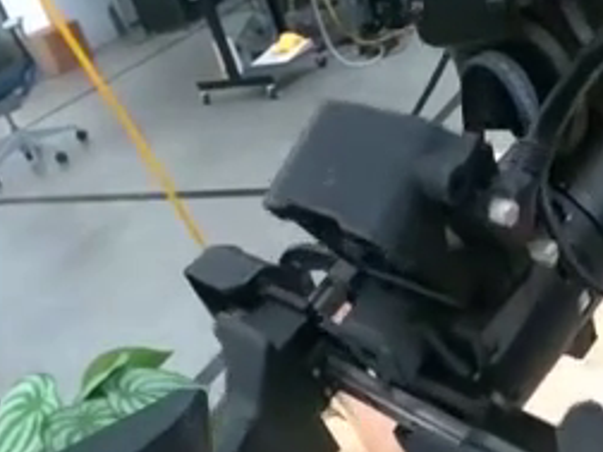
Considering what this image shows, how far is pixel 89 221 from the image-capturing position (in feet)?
12.173

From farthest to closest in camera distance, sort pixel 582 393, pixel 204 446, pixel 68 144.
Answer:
pixel 68 144 → pixel 582 393 → pixel 204 446

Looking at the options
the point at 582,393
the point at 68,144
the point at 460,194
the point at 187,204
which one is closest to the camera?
the point at 460,194

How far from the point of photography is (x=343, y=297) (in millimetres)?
226

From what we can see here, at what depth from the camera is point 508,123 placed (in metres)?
0.226

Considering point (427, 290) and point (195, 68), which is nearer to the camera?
point (427, 290)

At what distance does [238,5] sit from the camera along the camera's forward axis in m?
5.165

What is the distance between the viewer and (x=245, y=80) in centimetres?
467.9

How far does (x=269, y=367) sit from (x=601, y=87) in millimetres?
128

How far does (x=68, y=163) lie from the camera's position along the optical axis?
4.631 metres

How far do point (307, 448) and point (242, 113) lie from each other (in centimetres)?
423.7

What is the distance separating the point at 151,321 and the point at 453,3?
2.528 metres

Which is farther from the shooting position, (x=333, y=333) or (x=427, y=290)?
(x=333, y=333)

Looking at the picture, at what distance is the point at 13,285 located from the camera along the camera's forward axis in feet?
10.880

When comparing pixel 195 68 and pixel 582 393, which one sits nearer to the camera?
pixel 582 393

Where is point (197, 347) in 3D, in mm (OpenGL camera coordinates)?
(-310, -376, -2400)

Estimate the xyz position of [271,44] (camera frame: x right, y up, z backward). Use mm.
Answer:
(-166, 1125, -4960)

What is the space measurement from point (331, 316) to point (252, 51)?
4.871 meters

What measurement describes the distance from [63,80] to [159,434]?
616.6 centimetres

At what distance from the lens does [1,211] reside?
4.250 metres

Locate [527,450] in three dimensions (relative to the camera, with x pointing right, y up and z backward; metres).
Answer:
(0.057, -0.056, -0.186)

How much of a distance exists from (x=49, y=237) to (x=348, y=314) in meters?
3.654

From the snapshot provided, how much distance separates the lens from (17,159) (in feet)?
16.539
